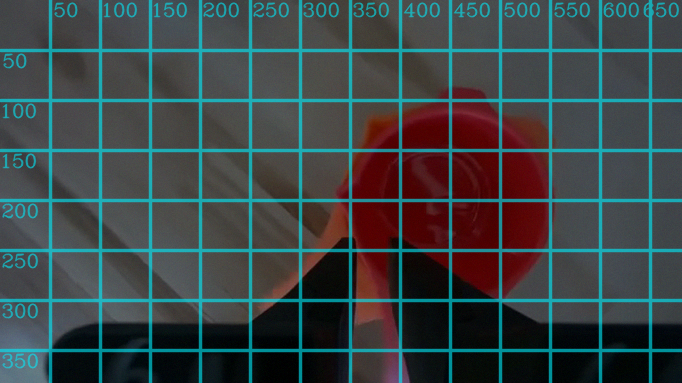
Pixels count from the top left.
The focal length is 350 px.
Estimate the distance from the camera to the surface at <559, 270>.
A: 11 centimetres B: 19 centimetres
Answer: B
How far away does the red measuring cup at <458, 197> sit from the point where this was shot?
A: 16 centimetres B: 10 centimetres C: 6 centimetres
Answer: A
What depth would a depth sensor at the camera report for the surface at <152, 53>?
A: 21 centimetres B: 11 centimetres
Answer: A
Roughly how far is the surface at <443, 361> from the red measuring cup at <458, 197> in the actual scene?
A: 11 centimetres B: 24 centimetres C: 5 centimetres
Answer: A
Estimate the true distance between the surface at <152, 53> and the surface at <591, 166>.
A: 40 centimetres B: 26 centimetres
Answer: B
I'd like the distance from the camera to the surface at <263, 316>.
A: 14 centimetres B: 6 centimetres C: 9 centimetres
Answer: B
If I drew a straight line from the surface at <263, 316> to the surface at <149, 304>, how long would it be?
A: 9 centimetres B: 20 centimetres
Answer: B
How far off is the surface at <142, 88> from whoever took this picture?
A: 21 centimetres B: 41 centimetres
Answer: A
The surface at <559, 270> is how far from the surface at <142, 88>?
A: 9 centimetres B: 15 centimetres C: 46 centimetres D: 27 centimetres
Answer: D
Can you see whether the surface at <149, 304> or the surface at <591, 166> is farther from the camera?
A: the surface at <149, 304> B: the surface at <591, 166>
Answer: A
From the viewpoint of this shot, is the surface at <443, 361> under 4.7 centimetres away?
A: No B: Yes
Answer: A
